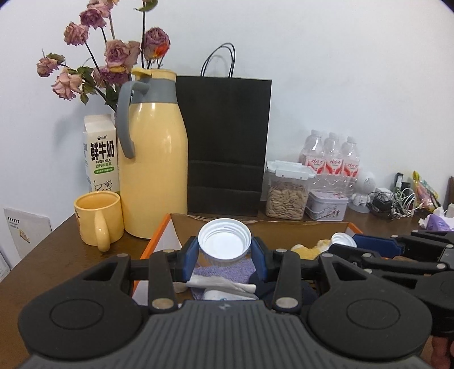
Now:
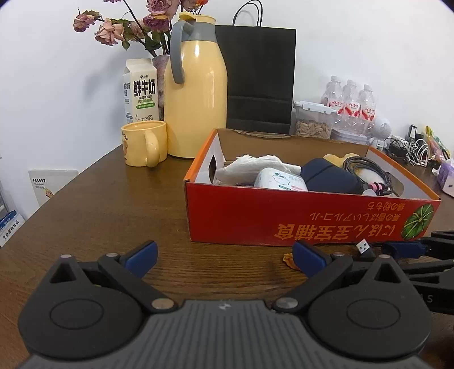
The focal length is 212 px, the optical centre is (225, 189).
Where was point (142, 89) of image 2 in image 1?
[99, 152]
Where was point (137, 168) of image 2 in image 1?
[92, 247]
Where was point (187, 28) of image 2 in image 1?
[140, 87]
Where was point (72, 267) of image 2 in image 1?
on the gripper
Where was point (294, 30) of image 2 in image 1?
[269, 81]
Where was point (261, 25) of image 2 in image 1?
[232, 75]
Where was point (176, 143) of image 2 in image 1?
[132, 220]
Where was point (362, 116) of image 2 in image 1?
[344, 172]
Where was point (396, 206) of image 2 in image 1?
hidden
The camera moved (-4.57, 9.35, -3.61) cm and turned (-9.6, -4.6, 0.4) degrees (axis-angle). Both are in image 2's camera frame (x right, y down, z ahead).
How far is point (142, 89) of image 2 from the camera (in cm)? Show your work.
Same point in image 1: (99, 152)
Lens distortion: too large to triangulate
Estimated depth ≈ 45.0 cm
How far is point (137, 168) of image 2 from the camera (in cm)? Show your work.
Same point in image 1: (92, 247)
Lens distortion: too large to triangulate
Estimated depth ≈ 39.2 cm
